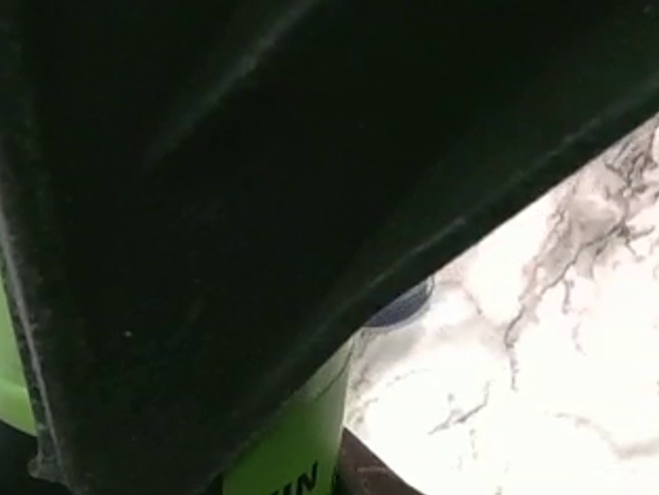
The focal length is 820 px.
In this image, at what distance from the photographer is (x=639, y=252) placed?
359 mm

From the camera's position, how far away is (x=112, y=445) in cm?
7.2

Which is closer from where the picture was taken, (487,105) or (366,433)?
(487,105)

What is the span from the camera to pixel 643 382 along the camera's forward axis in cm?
32.8

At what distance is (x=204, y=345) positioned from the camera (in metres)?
0.07

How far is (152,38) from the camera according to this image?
5.4 cm

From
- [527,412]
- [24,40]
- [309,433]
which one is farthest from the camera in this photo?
[527,412]

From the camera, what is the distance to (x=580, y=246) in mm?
364

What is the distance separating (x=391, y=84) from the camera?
0.06 metres

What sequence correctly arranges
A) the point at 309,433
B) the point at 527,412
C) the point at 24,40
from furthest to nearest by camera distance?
the point at 527,412 > the point at 309,433 > the point at 24,40

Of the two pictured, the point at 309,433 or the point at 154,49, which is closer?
the point at 154,49

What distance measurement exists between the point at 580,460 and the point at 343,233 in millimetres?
275

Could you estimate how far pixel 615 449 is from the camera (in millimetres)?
314

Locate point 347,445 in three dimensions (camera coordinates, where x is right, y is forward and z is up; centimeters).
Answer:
(0.3, 12.5, -3.0)

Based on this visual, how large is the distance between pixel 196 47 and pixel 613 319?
0.32 meters

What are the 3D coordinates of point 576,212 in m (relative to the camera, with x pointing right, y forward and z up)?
(0.104, 0.373, 0.014)

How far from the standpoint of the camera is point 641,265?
0.36m

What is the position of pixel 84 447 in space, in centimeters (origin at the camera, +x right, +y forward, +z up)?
(-2.2, 7.2, -1.8)

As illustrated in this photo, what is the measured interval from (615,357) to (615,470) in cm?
4.6

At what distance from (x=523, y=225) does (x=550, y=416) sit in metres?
0.09

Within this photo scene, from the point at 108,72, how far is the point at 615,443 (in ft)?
0.98

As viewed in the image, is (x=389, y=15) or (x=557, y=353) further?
(x=557, y=353)
